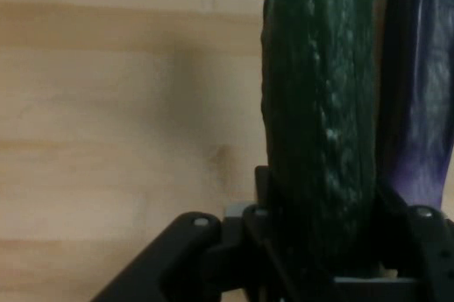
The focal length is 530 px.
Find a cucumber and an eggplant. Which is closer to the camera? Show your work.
Cucumber: pixel (319, 83), depth ≈ 13.8 cm
Eggplant: pixel (429, 65), depth ≈ 25.2 cm
Compare the depths: 13.8 < 25.2
Closer: cucumber
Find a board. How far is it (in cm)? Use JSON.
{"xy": [81, 110], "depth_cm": 27.2}
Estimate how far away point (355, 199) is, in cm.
14.1
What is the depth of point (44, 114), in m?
0.271
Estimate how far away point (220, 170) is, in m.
0.271
